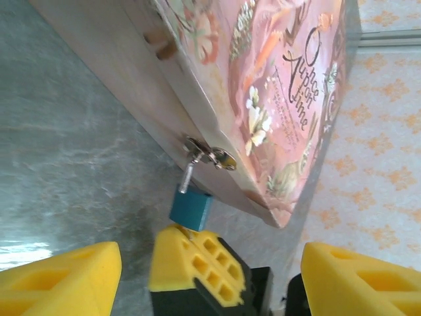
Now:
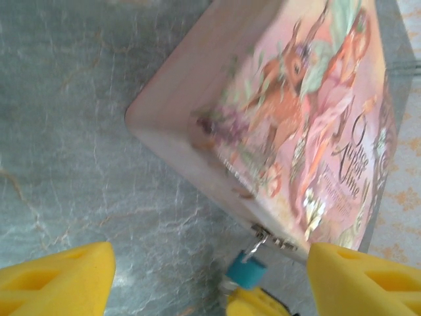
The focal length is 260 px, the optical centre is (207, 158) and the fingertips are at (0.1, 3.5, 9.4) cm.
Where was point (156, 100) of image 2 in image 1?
out of view
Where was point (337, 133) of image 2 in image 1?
[291, 33]
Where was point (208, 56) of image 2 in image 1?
out of view
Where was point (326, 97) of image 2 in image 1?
out of view
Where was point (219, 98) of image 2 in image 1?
out of view
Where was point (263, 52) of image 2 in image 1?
out of view
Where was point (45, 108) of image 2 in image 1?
out of view
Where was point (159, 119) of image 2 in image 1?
out of view
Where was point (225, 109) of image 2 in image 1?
out of view
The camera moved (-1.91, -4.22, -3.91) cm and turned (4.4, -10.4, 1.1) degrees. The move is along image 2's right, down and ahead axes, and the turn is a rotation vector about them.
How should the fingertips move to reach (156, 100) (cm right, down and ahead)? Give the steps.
Same point in image 1: out of view, so can't triangulate
Depth by eye ≈ 14.6 cm
Right of the camera = (x − centre x) × depth / focal length = (156 − 207) × 14.6 / 260 = -2.9 cm
Down from the camera = (y − centre y) × depth / focal length = (100 − 158) × 14.6 / 260 = -3.3 cm
From the fingertips = (right, down, depth) − fingertips = (-2.9, -3.3, 14.6) − (0.1, 3.5, 9.4) = (-3.0, -6.8, 5.2) cm
Between the fingers? no
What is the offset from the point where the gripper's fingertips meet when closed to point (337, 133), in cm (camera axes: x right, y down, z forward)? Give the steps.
Same point in image 1: (291, 33)
Lens distortion: small
Without the rotation = (291, 33) rotated by (-4.4, 10.4, -1.1) degrees = (340, 46)
Parallax in y = 46 − 133 = -87 px
Pixels from centre = 46 − 158 = -112 px
Depth = (focal length × move down − pixels from centre × move ahead) / parallax = (260 × (-4.22) − (-112) × (-3.91)) / (-87) = (-1097.2 − 437.92) / (-87) = -1535.12 / (-87) = 17.6 cm
Right of the camera = (x − centre x) × depth / focal length = (337 − 207) × 17.6 / 260 = 8.8 cm
Down from the camera = (y − centre y) × depth / focal length = (133 − 158) × 17.6 / 260 = -1.7 cm
From the fingertips = (right, down, depth) − fingertips = (8.8, -1.7, 17.6) − (0.1, 3.5, 9.4) = (8.7, -5.2, 8.2) cm
Between the fingers? no
